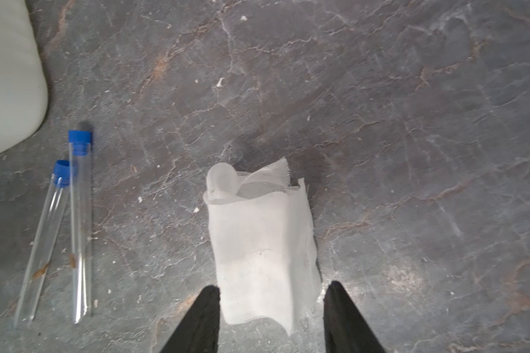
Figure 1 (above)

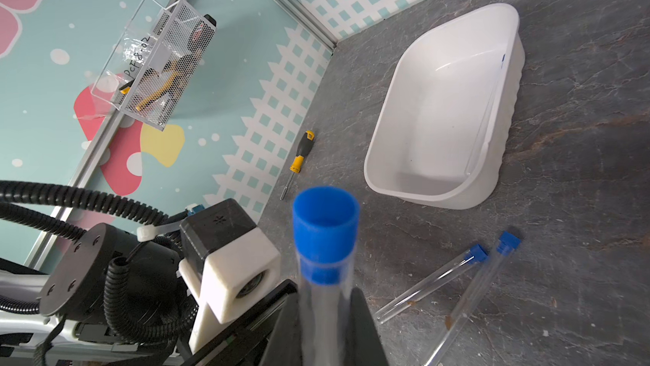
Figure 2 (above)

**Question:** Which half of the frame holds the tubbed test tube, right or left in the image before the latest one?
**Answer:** left

